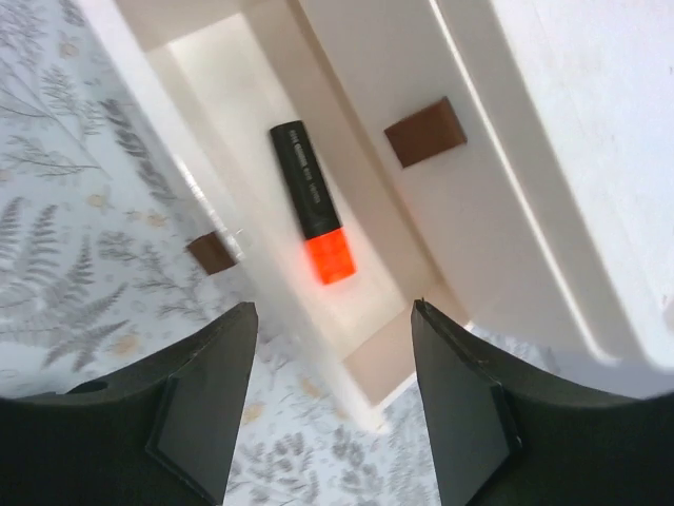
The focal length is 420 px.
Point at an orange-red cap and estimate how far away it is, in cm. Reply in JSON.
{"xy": [331, 256], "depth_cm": 27.0}
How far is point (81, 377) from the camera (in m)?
0.299
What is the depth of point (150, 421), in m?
0.065
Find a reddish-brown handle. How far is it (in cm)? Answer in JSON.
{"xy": [423, 131], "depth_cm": 17.7}
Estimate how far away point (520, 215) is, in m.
0.171
